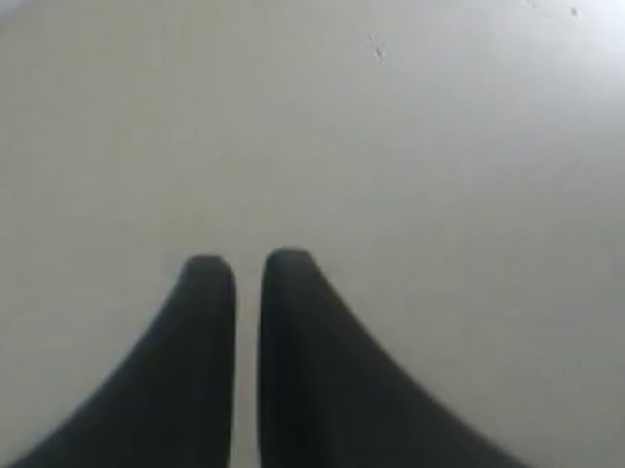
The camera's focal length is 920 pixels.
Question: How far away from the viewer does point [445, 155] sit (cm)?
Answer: 40.1 cm.

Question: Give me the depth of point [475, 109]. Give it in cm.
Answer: 41.6 cm.

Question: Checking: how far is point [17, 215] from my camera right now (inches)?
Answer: 10.6 in.

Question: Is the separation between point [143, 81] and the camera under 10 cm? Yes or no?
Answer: No.

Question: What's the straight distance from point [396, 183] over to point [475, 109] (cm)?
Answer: 6.4 cm.

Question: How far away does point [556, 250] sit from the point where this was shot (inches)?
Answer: 17.8 in.

